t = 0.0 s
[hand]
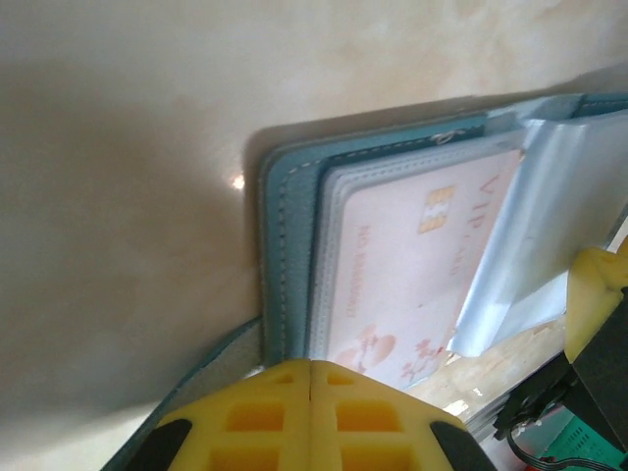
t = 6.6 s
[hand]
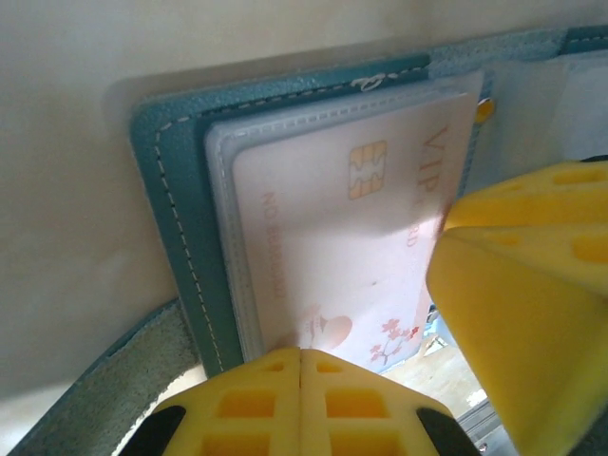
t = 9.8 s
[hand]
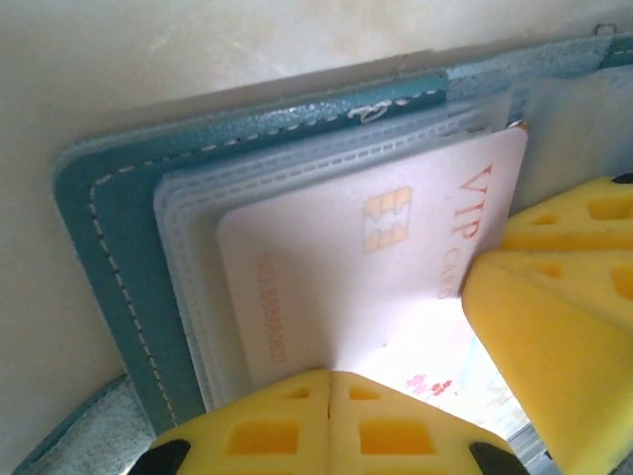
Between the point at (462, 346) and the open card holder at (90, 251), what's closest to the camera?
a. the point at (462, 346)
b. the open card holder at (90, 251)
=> b
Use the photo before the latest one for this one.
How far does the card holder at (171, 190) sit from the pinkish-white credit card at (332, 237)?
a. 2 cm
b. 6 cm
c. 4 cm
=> c
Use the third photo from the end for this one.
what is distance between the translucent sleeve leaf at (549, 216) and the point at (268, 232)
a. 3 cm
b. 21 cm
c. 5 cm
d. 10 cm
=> d
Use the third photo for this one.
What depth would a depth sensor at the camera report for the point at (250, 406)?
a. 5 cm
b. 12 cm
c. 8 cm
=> c
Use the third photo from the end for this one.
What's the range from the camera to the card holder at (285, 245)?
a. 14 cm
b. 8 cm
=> b
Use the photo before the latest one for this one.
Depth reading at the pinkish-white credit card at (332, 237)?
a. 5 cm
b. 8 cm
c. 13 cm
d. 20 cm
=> b
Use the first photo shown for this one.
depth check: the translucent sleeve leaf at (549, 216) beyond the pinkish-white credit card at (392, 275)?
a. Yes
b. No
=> a
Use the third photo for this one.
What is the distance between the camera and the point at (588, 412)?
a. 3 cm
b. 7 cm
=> b
